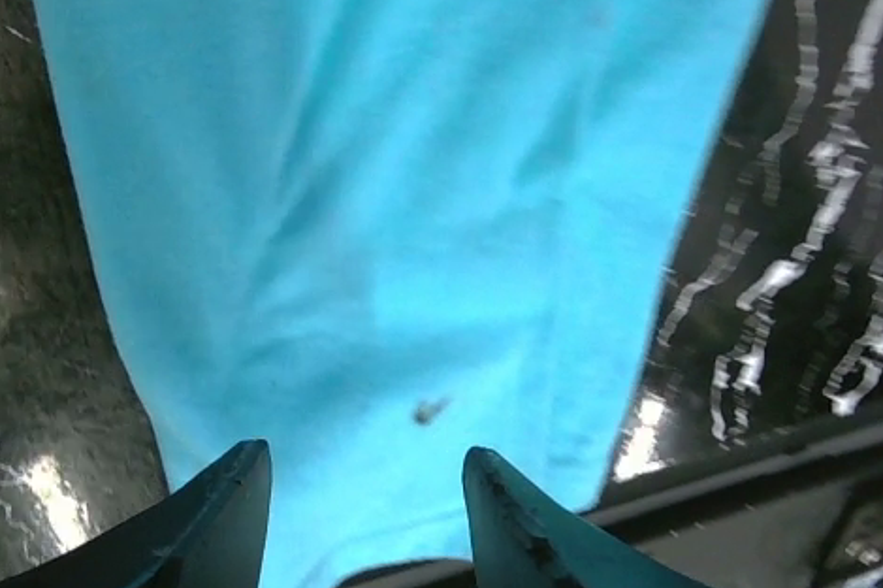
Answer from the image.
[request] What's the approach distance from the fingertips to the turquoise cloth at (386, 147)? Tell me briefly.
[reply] Approximately 5.6 centimeters.
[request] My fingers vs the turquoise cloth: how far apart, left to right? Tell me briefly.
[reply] Roughly 0.4 centimeters to the right.
